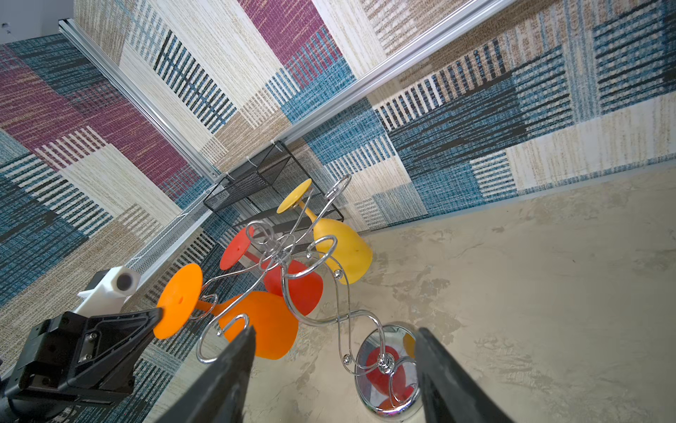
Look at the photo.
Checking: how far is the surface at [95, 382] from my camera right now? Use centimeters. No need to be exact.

The camera is 24 centimeters from the surface at [95, 382].

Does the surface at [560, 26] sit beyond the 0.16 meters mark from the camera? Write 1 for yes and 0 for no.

1

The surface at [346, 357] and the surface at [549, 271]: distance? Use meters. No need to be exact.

Close to 0.37 meters.

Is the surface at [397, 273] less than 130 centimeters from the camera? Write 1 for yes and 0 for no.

1

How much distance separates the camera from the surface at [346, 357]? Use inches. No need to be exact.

Somewhere near 16 inches.

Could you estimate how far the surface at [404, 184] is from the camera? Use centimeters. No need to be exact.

Depth: 65 centimeters.

